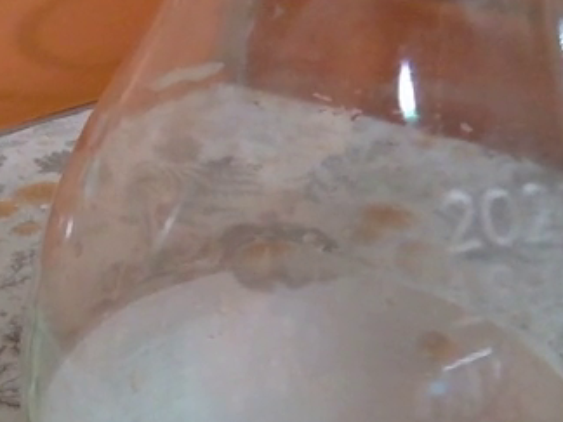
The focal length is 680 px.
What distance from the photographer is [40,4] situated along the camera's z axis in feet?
2.125

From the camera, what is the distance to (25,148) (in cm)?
56.4

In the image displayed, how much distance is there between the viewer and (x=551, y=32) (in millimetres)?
633

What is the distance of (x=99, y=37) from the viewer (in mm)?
720

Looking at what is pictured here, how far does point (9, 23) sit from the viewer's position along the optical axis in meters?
0.626

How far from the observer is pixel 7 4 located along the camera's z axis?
0.620 m

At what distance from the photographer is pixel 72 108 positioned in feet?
2.326

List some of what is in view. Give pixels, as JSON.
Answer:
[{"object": "short bottle", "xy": [365, 388]}]
